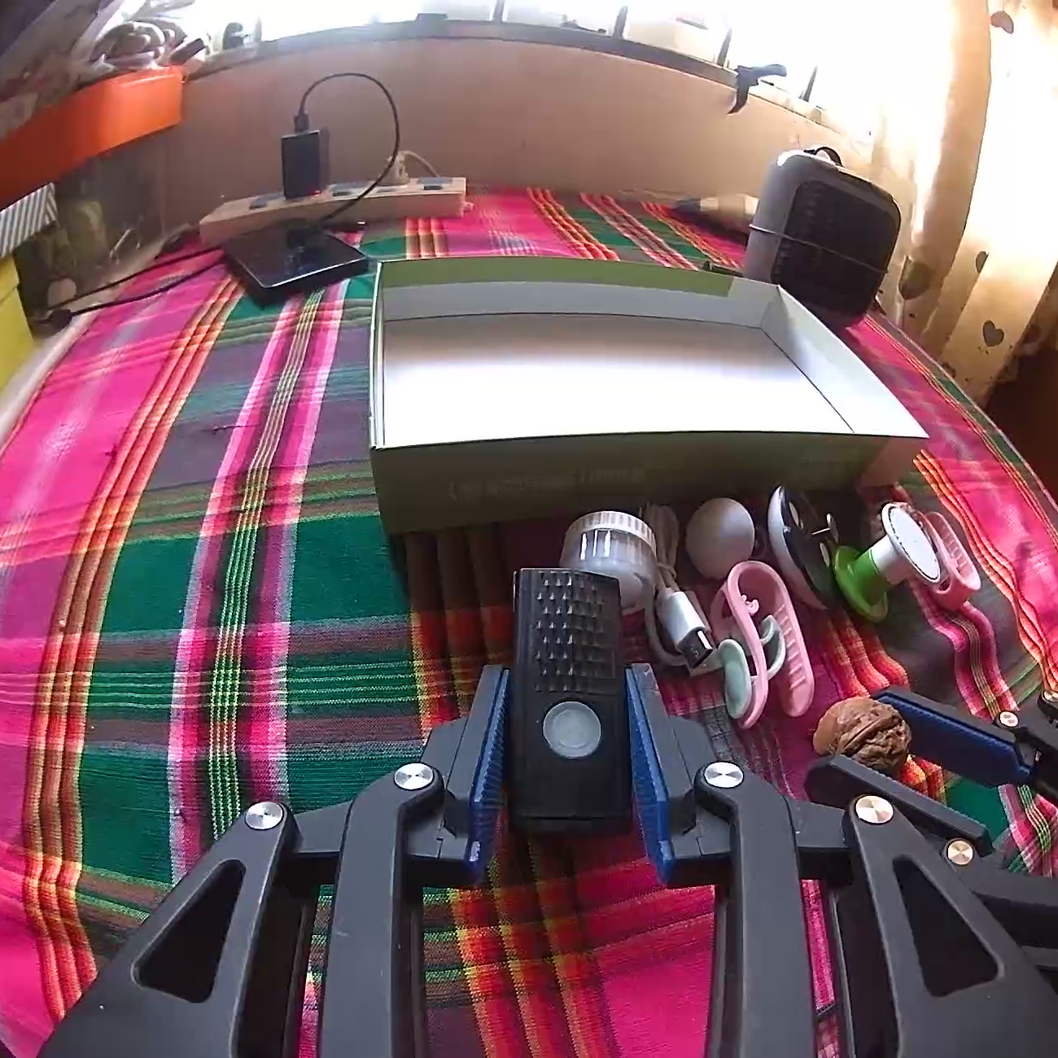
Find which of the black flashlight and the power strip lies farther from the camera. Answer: It would be the power strip.
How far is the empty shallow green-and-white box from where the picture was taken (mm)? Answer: 157 mm.
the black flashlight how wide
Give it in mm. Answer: My estimate is 26 mm.
